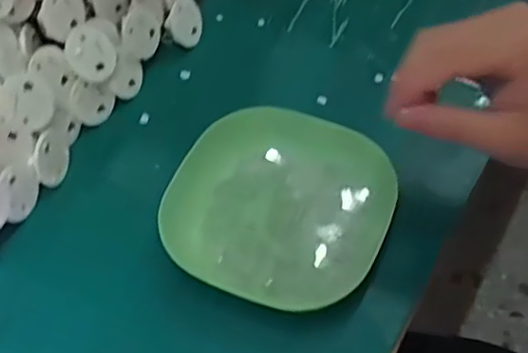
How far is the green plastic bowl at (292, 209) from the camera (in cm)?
40.7
